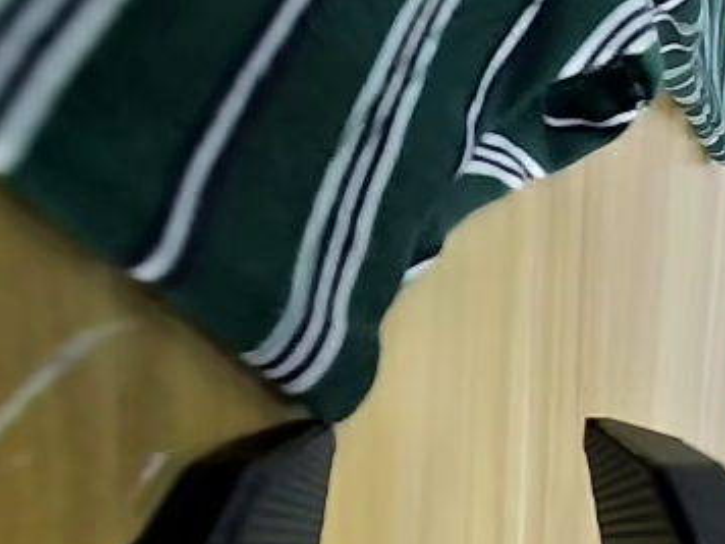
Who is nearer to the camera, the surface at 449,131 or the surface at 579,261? the surface at 449,131
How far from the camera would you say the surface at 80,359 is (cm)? 8.4 cm
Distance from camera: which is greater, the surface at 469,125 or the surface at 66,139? the surface at 469,125
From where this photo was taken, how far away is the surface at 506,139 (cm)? 14.7 cm
